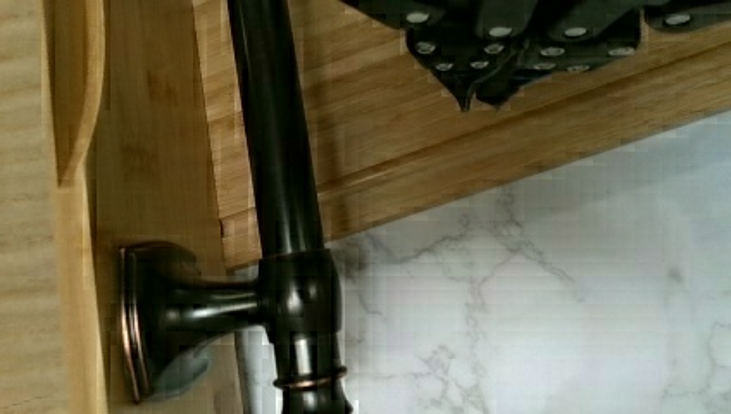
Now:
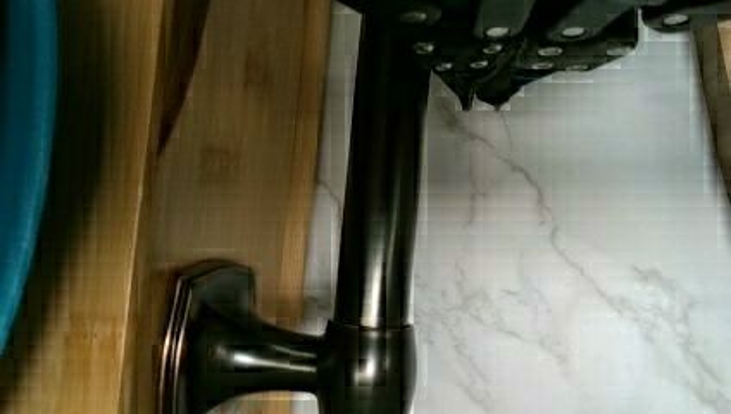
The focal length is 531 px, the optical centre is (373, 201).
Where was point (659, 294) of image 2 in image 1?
hidden
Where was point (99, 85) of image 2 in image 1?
out of view
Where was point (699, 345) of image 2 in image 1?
hidden
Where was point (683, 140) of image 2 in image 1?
hidden
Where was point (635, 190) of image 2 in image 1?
hidden
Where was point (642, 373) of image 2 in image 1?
hidden
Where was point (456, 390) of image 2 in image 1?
out of view
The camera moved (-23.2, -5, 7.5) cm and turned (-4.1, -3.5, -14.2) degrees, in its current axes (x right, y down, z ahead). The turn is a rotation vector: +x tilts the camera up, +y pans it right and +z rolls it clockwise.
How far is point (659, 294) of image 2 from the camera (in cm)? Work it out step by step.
In image 1: hidden, so can't triangulate
Depth: about 20.9 cm
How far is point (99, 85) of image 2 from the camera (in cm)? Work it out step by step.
In image 1: out of view, so can't triangulate
Depth: about 11.4 cm
